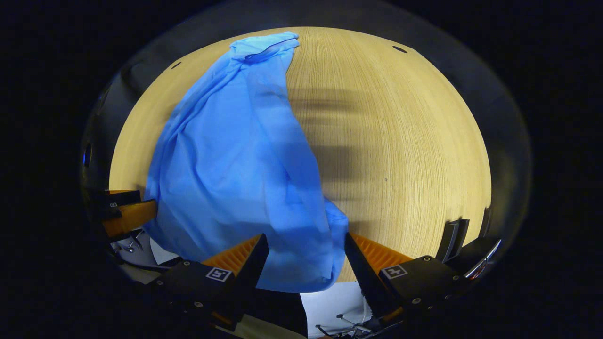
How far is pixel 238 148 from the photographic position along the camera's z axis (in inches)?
6.58

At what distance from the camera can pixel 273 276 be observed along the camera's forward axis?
0.439 ft

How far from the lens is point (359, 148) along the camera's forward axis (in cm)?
15.8

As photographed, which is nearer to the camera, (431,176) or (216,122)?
(431,176)

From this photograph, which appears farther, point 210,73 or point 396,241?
point 210,73

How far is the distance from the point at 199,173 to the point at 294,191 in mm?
129

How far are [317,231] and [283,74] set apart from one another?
24.6cm

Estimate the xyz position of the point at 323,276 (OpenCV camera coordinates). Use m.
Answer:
(0.024, 0.130, 0.129)

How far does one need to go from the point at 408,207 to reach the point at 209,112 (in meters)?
0.306

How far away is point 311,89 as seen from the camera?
0.182 m

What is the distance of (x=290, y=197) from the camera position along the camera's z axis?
14.7cm

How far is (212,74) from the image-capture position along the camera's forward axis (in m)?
0.177

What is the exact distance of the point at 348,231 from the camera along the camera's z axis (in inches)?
5.51

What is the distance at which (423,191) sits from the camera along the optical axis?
0.141m

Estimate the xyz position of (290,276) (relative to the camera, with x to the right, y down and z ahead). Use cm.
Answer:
(-1.3, 13.3, 13.3)

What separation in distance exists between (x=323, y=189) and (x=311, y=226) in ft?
0.146

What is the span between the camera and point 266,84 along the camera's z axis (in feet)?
0.578

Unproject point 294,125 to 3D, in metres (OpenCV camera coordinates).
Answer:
(-0.008, -0.058, 0.155)

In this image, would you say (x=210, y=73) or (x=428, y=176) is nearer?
(x=428, y=176)

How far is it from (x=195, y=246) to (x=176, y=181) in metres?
0.111

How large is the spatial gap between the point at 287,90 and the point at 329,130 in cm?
9.2
